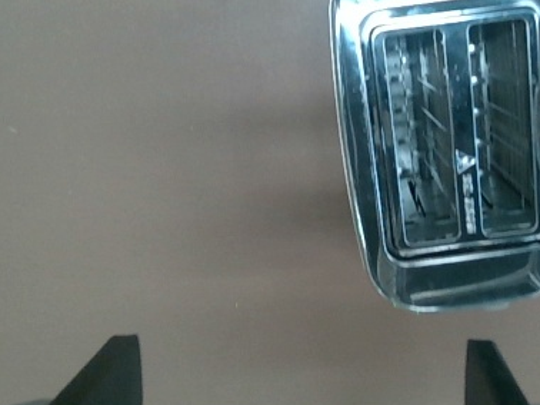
Answer this for the image: the point at [226, 282] closer to the camera than the point at [467, 246]? No.
Can you tell how far the point at [246, 56] is from the camera? Reply in plain English. 51.9 cm.
Let me know whether the point at [533, 66] is farther from the camera than 70 cm. No.
The point at [226, 282] and the point at [246, 56]: distance? Reply in plain English. Approximately 23.2 cm.
